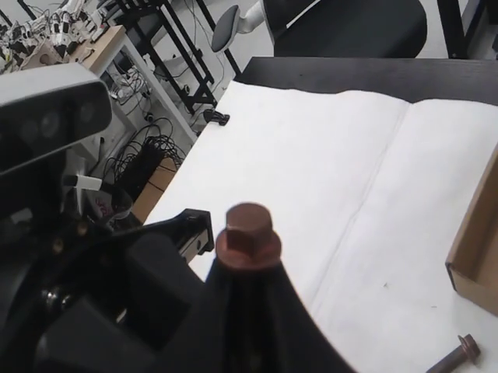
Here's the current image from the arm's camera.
Teleop here, how wide is the copper-coloured bolt at pixel [247, 245] so I can set the jaws in centimetres? Approx. 1.8 cm.
What's the range from the camera to the copper-coloured bolt at pixel [247, 245] in centimetres? Approx. 11.4 cm.
